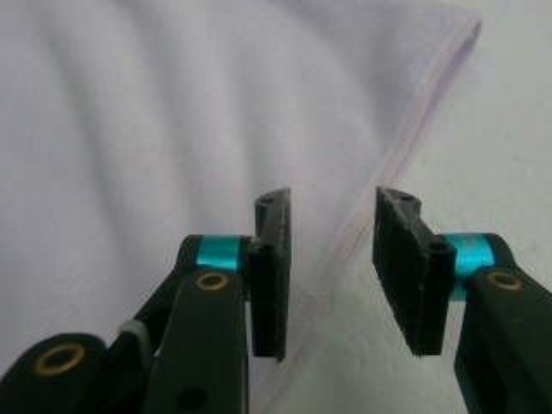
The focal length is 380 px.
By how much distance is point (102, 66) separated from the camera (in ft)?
0.68

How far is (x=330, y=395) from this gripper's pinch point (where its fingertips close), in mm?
51

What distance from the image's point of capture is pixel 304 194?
0.15 meters

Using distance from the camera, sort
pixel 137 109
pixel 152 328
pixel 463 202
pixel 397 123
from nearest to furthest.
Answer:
1. pixel 152 328
2. pixel 463 202
3. pixel 397 123
4. pixel 137 109

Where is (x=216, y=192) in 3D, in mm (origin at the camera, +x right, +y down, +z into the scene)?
(-24, -6, 157)

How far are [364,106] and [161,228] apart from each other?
0.11 meters

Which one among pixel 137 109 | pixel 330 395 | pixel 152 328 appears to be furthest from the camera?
pixel 137 109

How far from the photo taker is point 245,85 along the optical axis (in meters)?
0.19

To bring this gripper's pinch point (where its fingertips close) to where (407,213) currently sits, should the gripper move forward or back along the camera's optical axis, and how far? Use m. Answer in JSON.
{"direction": "back", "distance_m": 0.029}

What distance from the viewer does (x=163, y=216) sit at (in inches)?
6.03

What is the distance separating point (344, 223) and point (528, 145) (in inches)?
3.47

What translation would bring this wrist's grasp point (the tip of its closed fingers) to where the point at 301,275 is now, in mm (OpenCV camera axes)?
(-5, 18, 23)

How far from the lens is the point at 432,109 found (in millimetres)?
169

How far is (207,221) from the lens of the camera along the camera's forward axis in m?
0.15

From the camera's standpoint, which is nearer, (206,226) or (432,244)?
(432,244)

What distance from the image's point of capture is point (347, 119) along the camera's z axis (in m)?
0.17

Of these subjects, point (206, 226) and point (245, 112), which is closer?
point (206, 226)

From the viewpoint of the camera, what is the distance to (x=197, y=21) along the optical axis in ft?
0.73

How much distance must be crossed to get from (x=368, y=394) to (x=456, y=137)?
4.39 inches

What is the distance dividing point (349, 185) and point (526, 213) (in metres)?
0.07

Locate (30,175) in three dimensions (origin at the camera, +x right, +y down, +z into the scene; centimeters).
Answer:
(-10.9, -1.4, 17.2)

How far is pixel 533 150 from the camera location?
0.498ft

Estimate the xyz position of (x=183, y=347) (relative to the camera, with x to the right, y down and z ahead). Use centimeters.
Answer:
(-1.4, 2.1, 5.7)

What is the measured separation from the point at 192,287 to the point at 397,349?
78mm

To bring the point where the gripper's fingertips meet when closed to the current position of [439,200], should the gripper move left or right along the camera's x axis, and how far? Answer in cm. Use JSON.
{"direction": "right", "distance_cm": 5.0}

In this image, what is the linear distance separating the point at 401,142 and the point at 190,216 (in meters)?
0.09

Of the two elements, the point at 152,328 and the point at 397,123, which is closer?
the point at 152,328
